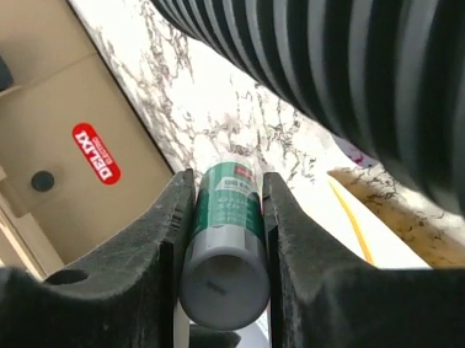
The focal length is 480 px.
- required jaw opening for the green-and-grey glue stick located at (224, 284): 1.7 centimetres
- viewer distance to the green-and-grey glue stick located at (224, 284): 10.7 centimetres
